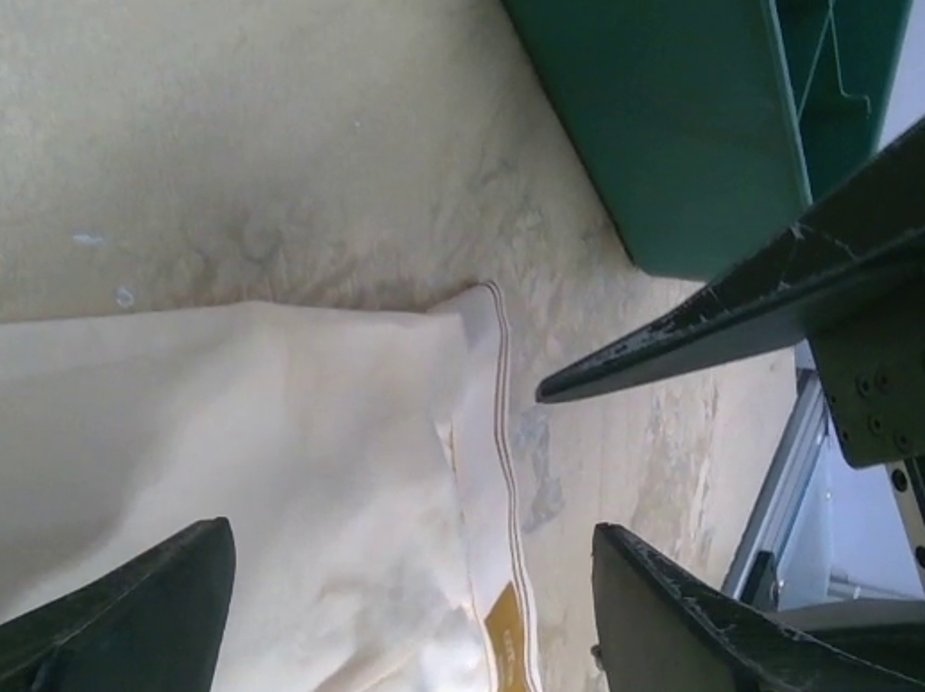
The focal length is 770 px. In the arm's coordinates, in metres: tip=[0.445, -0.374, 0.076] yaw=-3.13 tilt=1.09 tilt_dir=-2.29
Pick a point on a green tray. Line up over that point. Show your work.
Green tray: at (714, 72)
Going straight down, the gripper lands at: (223, 489)
Error right in the image ≈ 0.112 m
Error up in the image ≈ 0.109 m
Image right, in the arm's axes = (cos(yaw), sin(yaw)) = (cos(-3.13), sin(-3.13)) = (-1.000, -0.012)
Image up, in the arm's axes = (-sin(yaw), cos(yaw)) = (0.012, -1.000)
Move = error right · image right + error up · image up = 0.112 · (-1.000, -0.012) + 0.109 · (0.012, -1.000) = (-0.111, -0.110) m
Goal = tip + move = (0.445, -0.374) + (-0.111, -0.110) = (0.334, -0.484) m
Length of the move = √((-0.111)² + (-0.110)²) = 0.156 m
Lined up before moving (within 0.02 m)? 0.156 ≥ 0.02, so no
